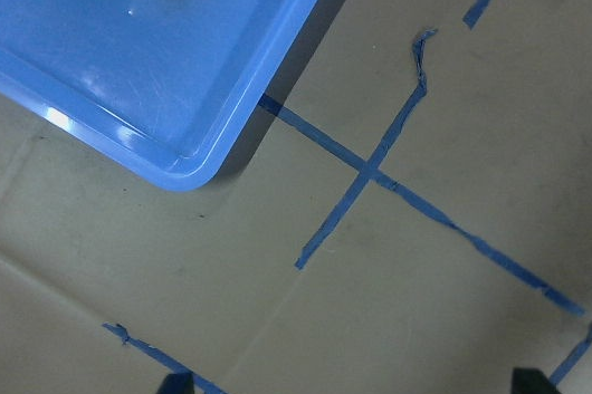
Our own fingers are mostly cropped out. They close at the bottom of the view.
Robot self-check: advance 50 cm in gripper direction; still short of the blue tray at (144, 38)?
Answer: No
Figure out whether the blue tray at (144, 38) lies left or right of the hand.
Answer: Left
